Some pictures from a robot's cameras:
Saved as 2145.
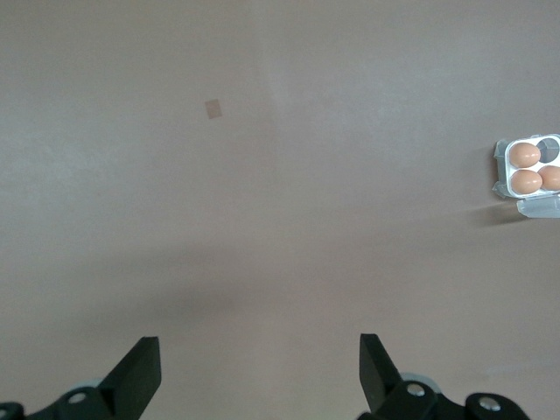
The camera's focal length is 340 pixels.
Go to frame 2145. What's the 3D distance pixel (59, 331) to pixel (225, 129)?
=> Around 47.7 centimetres.
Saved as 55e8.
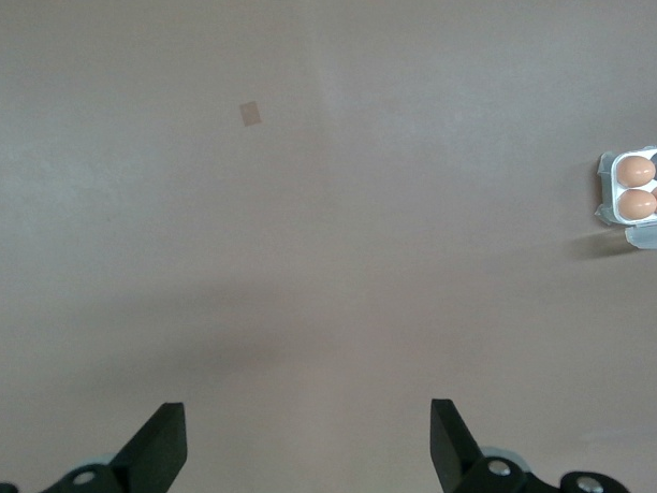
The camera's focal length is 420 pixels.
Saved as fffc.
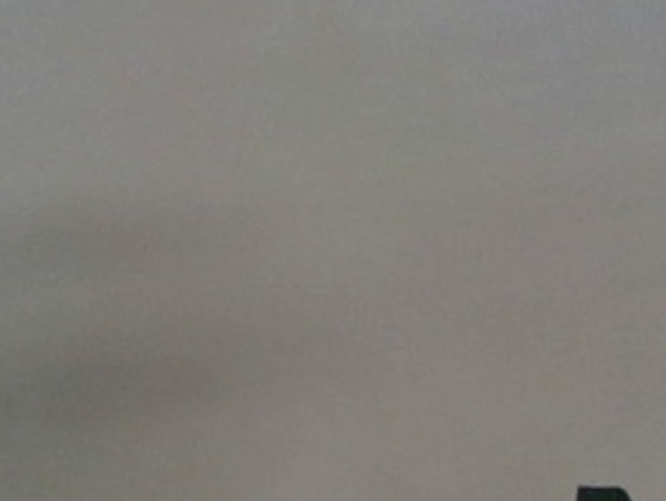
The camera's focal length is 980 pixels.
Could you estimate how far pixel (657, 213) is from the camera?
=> Roughly 60.3 centimetres.
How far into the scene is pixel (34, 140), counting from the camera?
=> 59.0 centimetres or so.
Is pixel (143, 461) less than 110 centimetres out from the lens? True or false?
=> True
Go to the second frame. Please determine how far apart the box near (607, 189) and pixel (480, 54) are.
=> Approximately 25.8 centimetres.
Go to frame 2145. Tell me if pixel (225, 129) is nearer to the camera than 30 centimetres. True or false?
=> False
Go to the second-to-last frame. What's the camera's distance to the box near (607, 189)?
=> Somewhere near 57.1 centimetres.
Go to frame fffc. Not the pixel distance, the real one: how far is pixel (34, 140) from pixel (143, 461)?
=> About 21.5 centimetres.
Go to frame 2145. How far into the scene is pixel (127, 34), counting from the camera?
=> Maybe 55.2 centimetres.
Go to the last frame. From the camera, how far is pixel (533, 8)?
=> Close to 57.0 centimetres.
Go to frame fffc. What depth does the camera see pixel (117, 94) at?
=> The camera is 58.3 centimetres from pixel (117, 94).
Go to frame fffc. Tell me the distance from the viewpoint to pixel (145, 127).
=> Its depth is about 58.8 centimetres.
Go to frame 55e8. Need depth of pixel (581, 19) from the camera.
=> Somewhere near 55.2 centimetres.
